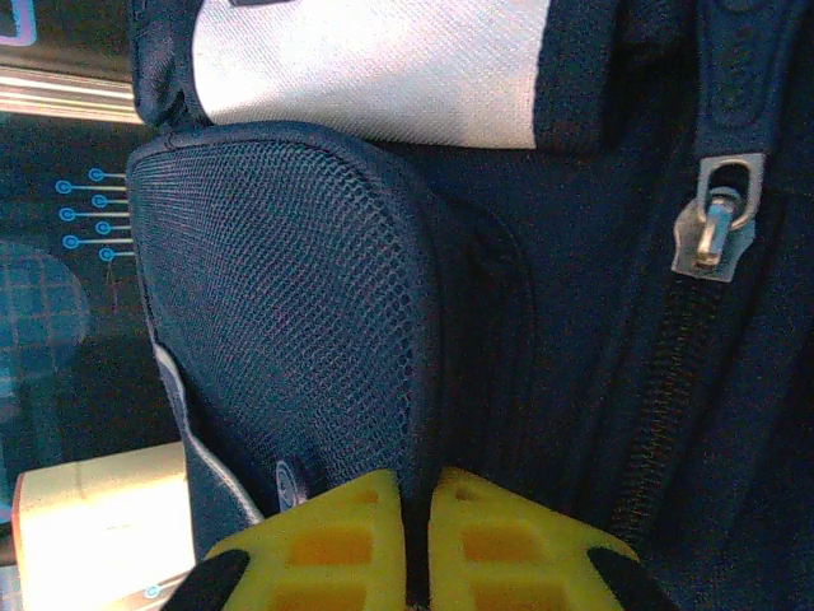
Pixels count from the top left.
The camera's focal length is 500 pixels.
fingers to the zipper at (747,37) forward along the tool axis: 1.7 cm.
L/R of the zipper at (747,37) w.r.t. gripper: Right.
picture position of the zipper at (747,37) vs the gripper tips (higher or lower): Higher.
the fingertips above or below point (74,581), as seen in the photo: Above.
